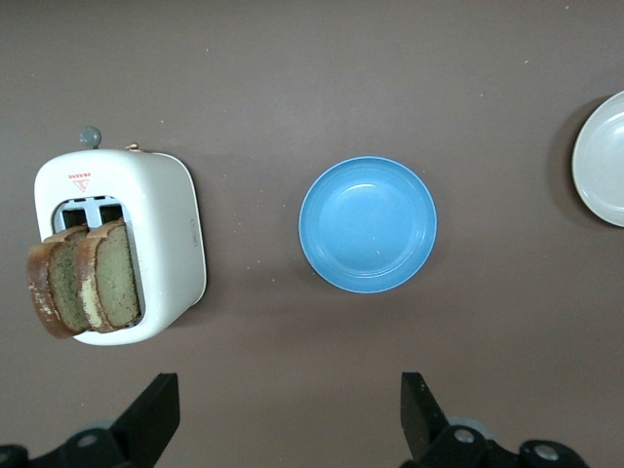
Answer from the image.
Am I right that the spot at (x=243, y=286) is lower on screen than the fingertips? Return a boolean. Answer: false
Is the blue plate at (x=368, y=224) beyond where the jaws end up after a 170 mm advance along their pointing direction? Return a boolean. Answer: true
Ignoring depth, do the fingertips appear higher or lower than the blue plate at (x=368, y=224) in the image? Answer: lower
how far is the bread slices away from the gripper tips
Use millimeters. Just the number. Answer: 276
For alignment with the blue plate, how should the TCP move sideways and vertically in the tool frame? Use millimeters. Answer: right by 88 / up by 47
